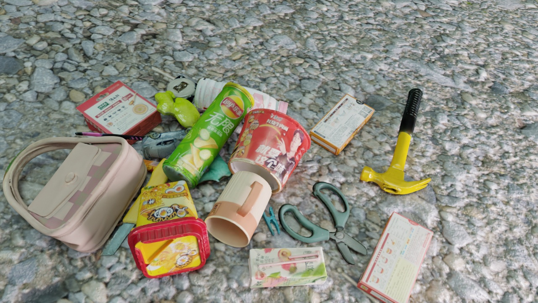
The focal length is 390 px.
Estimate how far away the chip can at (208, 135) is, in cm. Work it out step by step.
Opposite edges: (243, 87), (172, 181)
True size across the line of sight ≈ 22.1 cm
Apparent size = √((243 - 172)² + (181 - 87)²) = 118 px
Depth = focal length · true size / apparent size = 390 · 22.1 / 118 = 73.0 cm
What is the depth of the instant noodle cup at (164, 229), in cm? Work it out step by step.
Opposite edges: (169, 182), (169, 275)
True size across the line of sight ≈ 15.1 cm
Apparent size = 275 - 182 = 93 px
Depth = focal length · true size / apparent size = 390 · 15.1 / 93 = 63.3 cm
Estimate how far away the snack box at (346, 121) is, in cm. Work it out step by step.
Opposite edges: (360, 102), (320, 146)
True size across the line of sight ≈ 13.0 cm
Apparent size = √((360 - 320)² + (146 - 102)²) = 59 px
Depth = focal length · true size / apparent size = 390 · 13.0 / 59 = 85.9 cm
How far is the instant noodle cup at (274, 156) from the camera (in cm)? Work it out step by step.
Opposite edges: (265, 108), (233, 174)
True size across the line of sight ≈ 13.5 cm
Apparent size = √((265 - 233)² + (174 - 108)²) = 73 px
Depth = focal length · true size / apparent size = 390 · 13.5 / 73 = 72.1 cm
